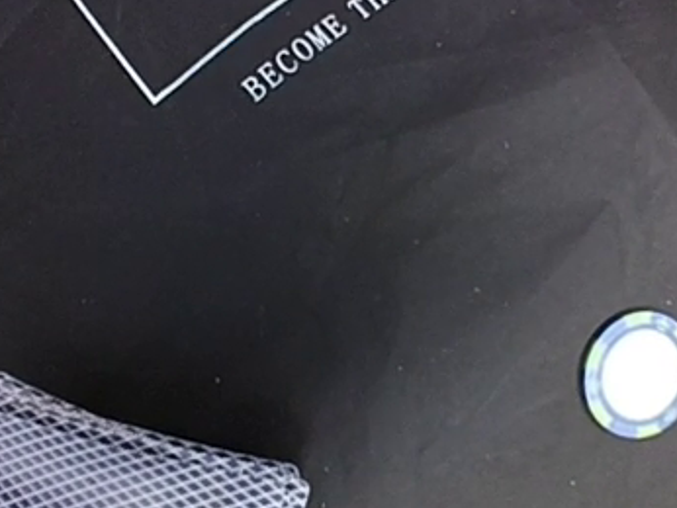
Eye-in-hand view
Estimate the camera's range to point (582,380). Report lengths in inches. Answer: The camera is 7.3 inches from point (582,380).
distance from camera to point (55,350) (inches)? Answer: About 7.3 inches.
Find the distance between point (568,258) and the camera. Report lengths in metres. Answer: Depth: 0.187 metres.
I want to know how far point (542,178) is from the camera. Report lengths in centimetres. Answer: About 18.7 centimetres from the camera.
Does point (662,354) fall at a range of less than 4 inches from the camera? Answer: no
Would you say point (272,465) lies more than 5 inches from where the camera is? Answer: yes
